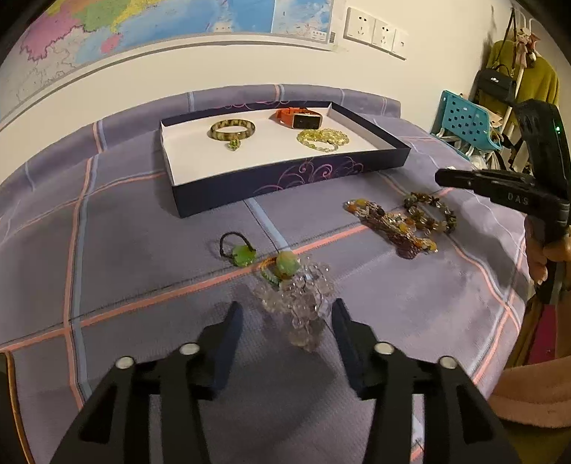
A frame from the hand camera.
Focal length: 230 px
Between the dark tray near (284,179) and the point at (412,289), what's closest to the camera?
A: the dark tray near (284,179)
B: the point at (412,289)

B

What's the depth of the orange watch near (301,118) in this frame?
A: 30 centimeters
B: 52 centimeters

A

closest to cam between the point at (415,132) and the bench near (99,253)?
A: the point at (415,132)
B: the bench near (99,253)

B

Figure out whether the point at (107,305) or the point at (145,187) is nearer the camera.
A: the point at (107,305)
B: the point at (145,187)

A

